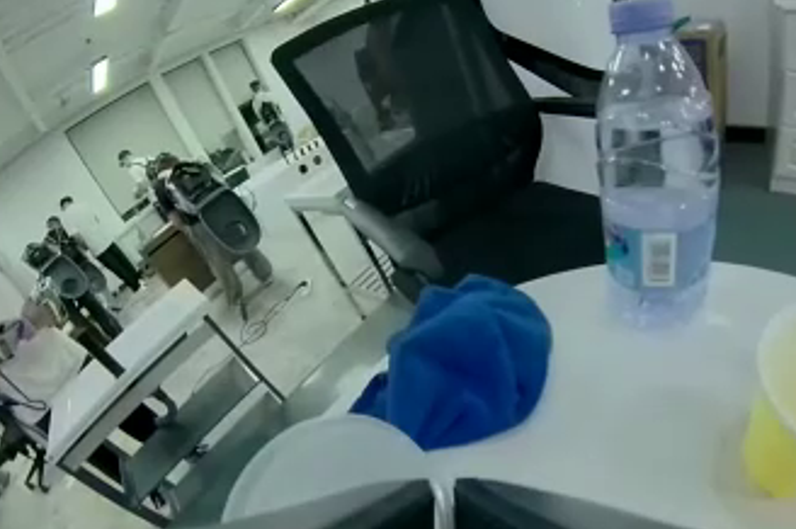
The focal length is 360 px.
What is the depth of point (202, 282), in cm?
279.0
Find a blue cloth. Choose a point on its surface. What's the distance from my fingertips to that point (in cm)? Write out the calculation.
Where the fingertips would meet: at (422, 471), depth ≈ 10.7 cm
Blue cloth: at (464, 374), depth ≈ 21.7 cm
Ahead = object depth − fingertip depth = 21.7 − 10.7 = 11.0 cm
Right of the fingertips ≈ 1.9 cm
Down from the fingertips ≈ -0.8 cm
Distance = √(ahead² + right² + down²) = √(11.0² + 1.9² + (-0.8)²) = 11.2 cm
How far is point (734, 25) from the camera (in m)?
1.186
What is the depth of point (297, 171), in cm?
341.1
